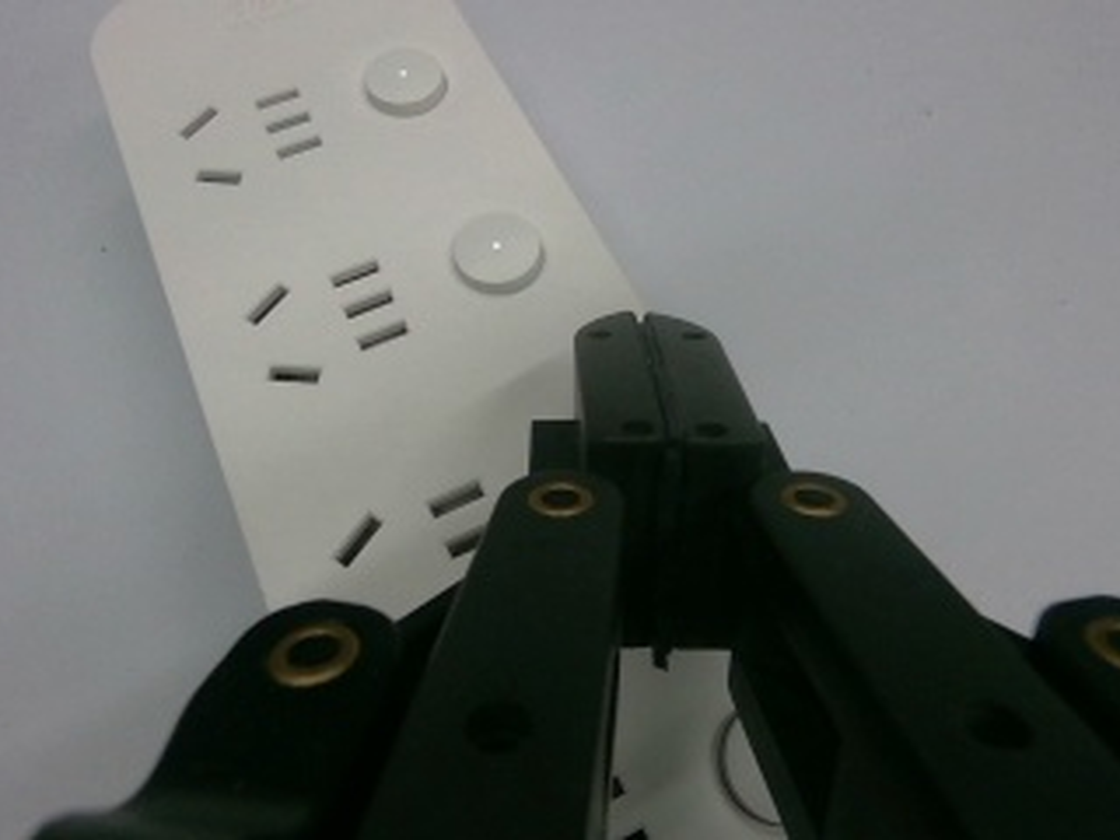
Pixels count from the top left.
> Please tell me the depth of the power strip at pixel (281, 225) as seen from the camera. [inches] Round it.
Approx. 5 inches
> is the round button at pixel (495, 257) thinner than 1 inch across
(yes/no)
Yes
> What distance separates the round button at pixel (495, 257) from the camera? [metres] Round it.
Approx. 0.12 metres
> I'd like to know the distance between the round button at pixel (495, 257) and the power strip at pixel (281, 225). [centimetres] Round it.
Approx. 4 centimetres
